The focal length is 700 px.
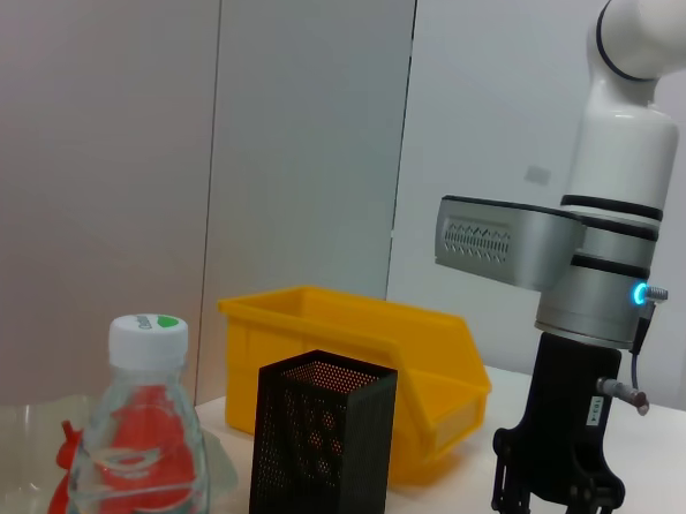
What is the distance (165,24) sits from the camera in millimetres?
596

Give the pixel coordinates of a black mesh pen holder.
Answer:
(322,453)

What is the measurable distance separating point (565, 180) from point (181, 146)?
521mm

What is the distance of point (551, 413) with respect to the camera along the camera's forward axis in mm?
405

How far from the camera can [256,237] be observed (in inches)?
29.41

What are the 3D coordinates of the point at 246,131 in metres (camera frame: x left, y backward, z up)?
(0.097, -0.708, 0.126)

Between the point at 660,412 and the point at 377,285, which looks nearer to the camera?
the point at 660,412

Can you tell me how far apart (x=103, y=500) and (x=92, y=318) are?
0.311 meters

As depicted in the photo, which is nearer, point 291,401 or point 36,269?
point 291,401

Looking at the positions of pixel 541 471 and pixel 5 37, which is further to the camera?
pixel 5 37

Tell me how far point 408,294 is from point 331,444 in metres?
0.595

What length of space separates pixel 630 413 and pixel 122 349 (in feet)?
2.226

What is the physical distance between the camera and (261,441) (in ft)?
1.570

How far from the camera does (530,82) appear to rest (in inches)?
36.52

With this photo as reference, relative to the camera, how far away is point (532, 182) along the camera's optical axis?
939 millimetres

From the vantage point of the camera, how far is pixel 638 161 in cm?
40.4

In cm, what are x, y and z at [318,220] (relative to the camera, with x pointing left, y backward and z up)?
(2.9, -85.1, 4.4)

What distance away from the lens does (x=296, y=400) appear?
46.0cm
